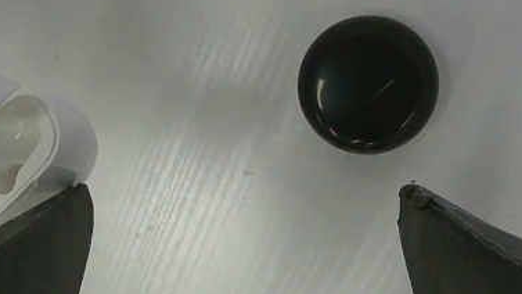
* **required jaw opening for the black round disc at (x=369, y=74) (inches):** 1.9
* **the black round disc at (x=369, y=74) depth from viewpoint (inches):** 7.3
